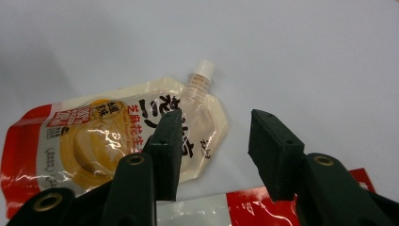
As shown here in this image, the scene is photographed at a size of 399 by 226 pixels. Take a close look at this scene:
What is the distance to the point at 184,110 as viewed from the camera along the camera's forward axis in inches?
6.91

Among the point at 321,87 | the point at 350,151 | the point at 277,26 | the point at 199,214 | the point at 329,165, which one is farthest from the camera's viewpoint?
the point at 277,26

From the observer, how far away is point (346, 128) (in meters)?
0.178

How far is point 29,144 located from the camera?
145 millimetres

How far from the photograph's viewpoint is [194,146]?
0.162 meters

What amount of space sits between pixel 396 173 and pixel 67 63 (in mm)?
309

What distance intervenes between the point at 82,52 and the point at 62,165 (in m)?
0.125

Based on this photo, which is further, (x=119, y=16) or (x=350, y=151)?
(x=119, y=16)

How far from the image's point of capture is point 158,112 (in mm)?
175

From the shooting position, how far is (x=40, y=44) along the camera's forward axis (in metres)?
0.217

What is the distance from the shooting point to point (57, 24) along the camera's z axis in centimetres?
23.2

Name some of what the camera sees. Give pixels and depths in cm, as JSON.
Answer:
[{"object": "pouch", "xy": [117, 136], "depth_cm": 15.4}]

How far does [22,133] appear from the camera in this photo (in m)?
0.148

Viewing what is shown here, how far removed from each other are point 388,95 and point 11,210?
1.053 feet

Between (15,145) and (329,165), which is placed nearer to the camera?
(329,165)

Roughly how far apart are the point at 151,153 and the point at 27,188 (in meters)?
0.122

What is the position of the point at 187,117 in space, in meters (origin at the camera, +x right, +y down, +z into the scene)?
(-0.010, 0.004, 0.173)

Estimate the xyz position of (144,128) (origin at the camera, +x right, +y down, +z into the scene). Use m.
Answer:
(-0.043, 0.013, 0.162)
